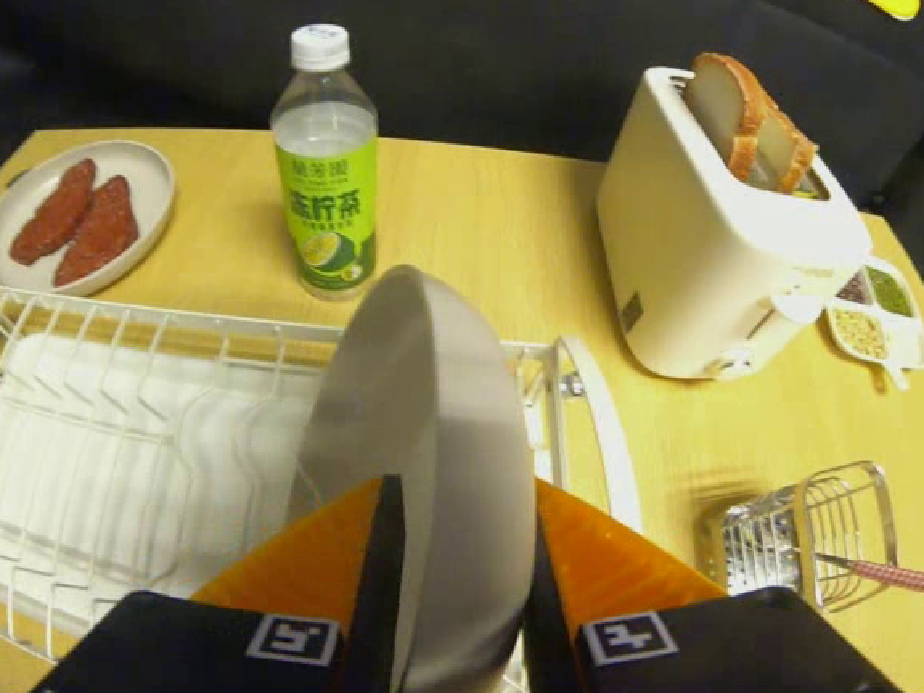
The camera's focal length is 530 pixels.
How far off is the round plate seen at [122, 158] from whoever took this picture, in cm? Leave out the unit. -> 41.3
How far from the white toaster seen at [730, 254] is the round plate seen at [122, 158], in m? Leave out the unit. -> 0.505
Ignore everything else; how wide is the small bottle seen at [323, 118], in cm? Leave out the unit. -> 5.5
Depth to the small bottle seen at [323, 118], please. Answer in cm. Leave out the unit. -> 26.5
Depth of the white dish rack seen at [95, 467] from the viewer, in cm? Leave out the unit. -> 24.5
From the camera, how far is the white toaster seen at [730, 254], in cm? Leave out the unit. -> 26.0
